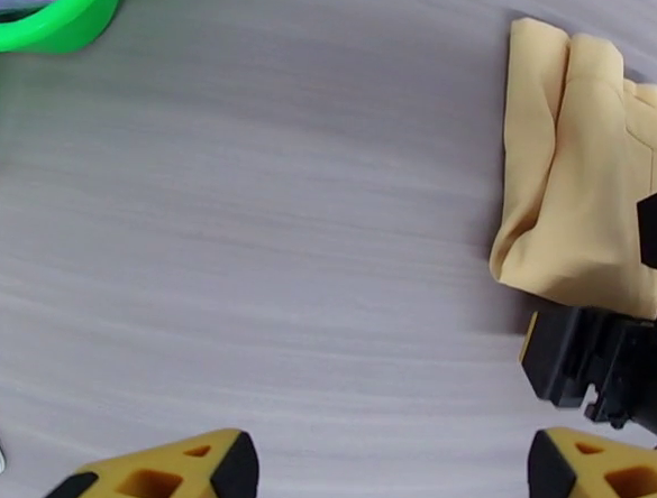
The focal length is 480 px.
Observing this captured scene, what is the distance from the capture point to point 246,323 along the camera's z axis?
28.1cm

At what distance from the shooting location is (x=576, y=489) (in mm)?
64

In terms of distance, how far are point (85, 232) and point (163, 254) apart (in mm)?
55

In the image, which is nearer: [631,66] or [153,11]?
[153,11]

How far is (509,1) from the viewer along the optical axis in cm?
33.0

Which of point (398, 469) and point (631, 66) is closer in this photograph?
point (398, 469)

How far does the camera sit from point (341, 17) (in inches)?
11.88

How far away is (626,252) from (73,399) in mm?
383

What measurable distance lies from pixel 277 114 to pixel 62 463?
10.98 inches

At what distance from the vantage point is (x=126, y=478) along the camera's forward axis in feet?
0.227

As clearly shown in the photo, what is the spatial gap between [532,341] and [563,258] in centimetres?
5.9

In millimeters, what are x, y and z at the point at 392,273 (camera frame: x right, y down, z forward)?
(41, 15, 299)

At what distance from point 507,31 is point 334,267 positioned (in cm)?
23.2

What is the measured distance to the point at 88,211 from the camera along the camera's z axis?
0.873 ft

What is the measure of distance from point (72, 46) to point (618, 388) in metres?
0.387

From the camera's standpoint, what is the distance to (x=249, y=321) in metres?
0.282

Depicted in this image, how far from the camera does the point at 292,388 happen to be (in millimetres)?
284

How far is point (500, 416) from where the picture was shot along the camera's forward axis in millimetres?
308

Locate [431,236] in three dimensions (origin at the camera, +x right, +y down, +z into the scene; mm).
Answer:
(68, -8, 305)

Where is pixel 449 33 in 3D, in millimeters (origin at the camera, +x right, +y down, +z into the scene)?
(88, -161, 317)

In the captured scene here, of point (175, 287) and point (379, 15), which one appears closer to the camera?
point (175, 287)
